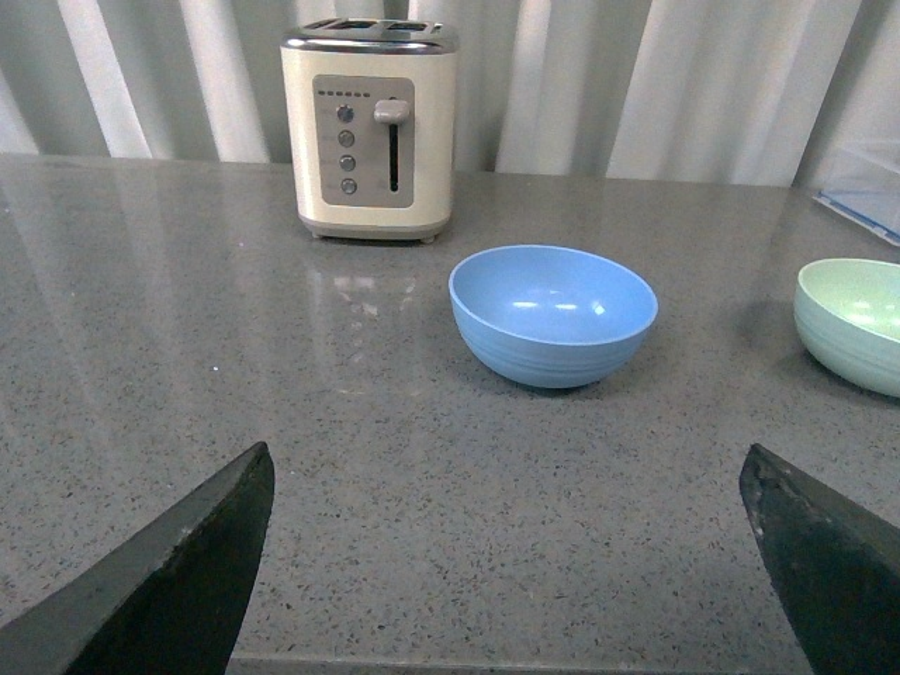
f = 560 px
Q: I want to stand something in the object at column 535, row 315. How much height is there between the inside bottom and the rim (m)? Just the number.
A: 0.05
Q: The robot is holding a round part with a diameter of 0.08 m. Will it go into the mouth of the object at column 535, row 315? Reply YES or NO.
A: YES
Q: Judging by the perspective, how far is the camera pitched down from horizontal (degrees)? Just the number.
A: 32
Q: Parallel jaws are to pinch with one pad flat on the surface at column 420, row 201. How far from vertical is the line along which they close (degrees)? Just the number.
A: 86
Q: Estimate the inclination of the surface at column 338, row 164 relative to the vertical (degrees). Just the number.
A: 1
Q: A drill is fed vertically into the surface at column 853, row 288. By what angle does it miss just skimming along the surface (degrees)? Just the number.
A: 28
